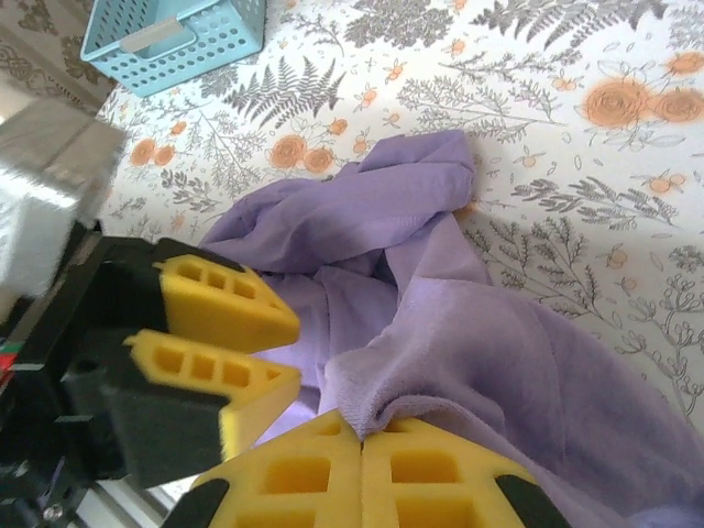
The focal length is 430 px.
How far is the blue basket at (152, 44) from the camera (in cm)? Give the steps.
Physical size ≈ 21.5 cm
Edge pixels: (81, 48), (261, 48)
Size in pixels = 261 − 81 = 180 px
Depth = focal length × physical size ÷ size in pixels = 430 × 21.5 ÷ 180 = 51.4 cm
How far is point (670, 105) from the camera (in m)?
0.313
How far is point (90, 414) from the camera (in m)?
0.134
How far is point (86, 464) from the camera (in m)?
0.148
